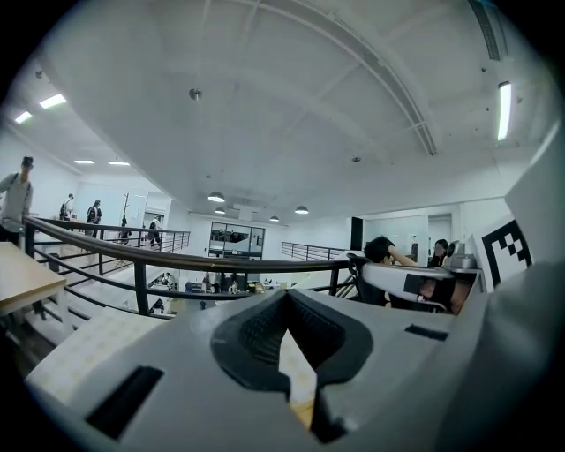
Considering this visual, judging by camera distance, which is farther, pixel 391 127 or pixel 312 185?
pixel 312 185

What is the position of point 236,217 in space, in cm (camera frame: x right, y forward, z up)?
(-253.4, 677.0, 34.7)

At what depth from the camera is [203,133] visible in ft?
8.19

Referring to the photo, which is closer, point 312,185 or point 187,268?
point 187,268

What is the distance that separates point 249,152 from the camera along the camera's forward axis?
3282mm

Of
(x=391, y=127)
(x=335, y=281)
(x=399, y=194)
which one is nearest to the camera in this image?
(x=335, y=281)

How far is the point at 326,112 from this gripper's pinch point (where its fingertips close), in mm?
3136

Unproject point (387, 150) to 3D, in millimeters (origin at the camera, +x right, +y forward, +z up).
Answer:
(2674, 2701, 1923)

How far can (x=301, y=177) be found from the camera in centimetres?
428.8

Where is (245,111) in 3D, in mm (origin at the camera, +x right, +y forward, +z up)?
(-769, 2143, 2253)

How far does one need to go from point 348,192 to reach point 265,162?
290.3 centimetres

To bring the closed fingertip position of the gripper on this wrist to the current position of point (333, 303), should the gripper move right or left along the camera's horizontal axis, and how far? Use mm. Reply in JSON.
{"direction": "right", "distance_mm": 23}

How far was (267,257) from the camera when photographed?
684.7cm

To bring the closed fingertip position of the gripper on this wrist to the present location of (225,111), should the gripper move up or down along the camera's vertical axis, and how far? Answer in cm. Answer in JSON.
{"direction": "up", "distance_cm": 231.3}

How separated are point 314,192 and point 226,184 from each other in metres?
3.47

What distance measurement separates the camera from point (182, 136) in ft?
7.83

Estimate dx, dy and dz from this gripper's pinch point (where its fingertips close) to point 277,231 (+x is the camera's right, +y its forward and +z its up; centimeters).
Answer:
(-37.4, 714.1, -36.1)

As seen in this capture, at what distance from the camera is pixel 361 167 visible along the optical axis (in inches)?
139.24

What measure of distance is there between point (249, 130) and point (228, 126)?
48.3cm

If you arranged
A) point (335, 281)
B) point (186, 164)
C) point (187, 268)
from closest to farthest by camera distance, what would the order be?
point (187, 268), point (335, 281), point (186, 164)

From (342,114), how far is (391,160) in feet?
6.93

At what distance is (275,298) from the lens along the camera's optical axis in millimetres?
89

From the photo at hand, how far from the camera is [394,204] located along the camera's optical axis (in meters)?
3.06

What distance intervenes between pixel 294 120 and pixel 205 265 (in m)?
3.02

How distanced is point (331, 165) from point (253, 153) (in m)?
2.24

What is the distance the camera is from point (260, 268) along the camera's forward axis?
797mm

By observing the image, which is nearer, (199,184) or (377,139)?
(377,139)
